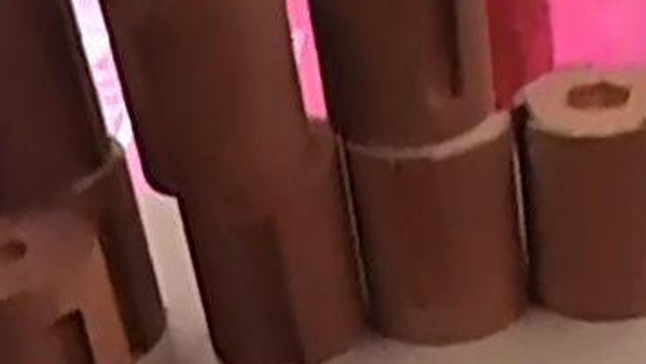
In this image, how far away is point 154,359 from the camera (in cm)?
66.5

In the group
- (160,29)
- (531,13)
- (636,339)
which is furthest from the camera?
(531,13)

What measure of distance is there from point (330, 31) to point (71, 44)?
11.4 cm

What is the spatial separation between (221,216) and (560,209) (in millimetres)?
155

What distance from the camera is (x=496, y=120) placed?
61.5 centimetres

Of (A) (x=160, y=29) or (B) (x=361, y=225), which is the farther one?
(B) (x=361, y=225)

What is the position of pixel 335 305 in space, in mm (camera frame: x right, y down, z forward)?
(6, 57, 640)

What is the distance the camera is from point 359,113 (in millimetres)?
633

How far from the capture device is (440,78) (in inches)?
23.89

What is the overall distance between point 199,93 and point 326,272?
105mm

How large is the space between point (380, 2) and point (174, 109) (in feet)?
0.323

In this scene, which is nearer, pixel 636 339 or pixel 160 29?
pixel 160 29

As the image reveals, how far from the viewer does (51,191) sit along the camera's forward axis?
2.079 feet

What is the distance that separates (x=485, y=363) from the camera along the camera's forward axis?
62.7cm

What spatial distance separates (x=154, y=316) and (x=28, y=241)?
132 millimetres

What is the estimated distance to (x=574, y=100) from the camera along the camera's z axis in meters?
0.645

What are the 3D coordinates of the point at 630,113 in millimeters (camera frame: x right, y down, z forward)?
(139, -31, 627)

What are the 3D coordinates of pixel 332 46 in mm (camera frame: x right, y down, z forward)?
(4, -60, 616)

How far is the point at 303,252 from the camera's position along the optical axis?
62.0cm

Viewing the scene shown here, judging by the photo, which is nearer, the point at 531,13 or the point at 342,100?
the point at 342,100

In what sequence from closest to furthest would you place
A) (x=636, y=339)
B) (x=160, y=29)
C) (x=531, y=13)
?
(x=160, y=29) < (x=636, y=339) < (x=531, y=13)

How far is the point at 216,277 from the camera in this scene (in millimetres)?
636

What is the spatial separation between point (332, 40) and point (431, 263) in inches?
4.43
